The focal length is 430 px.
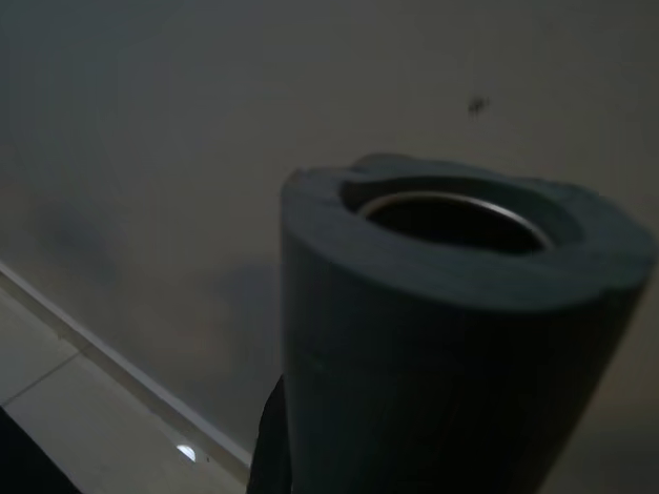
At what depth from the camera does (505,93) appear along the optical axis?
0.206 m

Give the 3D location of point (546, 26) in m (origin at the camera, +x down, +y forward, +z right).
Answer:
(-0.096, 0.184, 0.095)

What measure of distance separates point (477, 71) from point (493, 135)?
3.3 centimetres

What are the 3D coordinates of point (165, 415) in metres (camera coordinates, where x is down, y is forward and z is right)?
(0.297, 0.749, -0.289)

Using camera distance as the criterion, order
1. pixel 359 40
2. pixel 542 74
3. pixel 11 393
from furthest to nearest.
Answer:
pixel 11 393, pixel 359 40, pixel 542 74

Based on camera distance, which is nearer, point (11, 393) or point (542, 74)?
point (542, 74)

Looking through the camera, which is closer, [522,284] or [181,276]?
[522,284]

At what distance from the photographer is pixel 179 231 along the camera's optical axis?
0.429 meters

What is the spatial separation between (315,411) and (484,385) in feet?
0.102

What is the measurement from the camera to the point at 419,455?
7.6 centimetres

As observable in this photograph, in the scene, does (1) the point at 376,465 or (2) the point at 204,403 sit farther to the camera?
(2) the point at 204,403

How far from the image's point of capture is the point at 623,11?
0.168m

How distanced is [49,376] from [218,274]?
2.011 feet

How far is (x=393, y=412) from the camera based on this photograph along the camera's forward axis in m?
0.073

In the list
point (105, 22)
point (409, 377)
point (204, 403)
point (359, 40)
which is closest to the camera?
point (409, 377)

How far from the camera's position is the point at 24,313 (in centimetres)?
90.9

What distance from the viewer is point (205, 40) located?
286mm

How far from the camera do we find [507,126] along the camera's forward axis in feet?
0.700

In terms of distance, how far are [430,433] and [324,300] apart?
0.030 meters

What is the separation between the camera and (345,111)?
0.847 ft

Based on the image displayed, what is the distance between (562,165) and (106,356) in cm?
81.0

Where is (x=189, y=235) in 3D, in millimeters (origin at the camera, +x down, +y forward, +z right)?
(-11, 422, -139)

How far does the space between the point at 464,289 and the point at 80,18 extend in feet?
1.321
